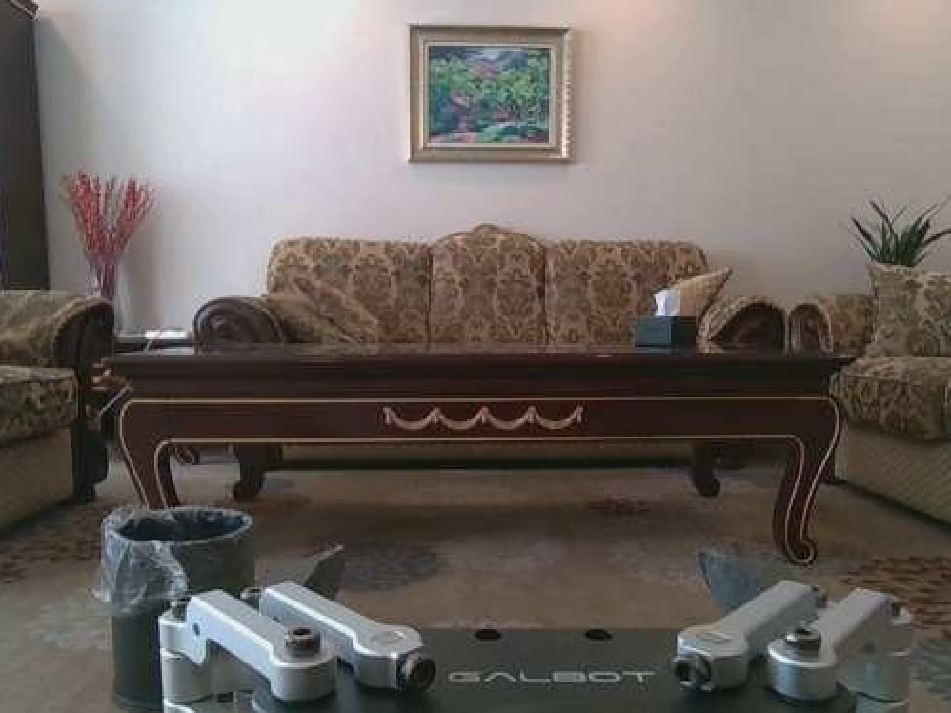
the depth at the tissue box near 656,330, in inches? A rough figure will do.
79 in
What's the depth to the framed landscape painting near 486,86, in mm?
3618 mm
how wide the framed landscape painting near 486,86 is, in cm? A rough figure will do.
76 cm
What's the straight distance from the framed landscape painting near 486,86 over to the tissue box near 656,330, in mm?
2139 mm
